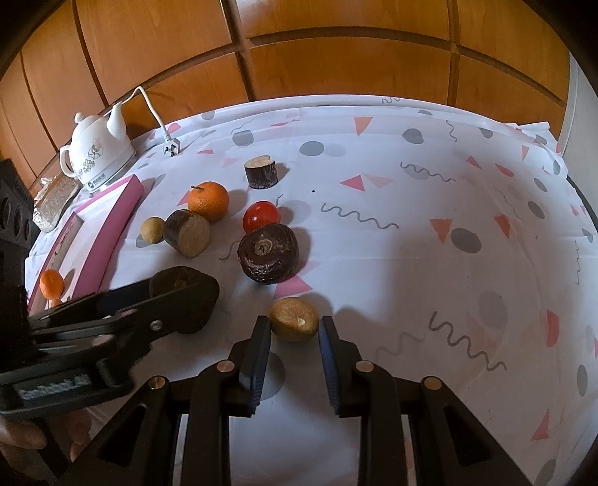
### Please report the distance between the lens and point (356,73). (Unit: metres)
0.292 m

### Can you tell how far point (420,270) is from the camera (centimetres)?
14.7 cm

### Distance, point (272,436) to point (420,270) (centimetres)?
14.4 cm

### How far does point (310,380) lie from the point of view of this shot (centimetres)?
11.6 cm

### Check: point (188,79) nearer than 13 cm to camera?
No

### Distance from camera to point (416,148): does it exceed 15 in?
No

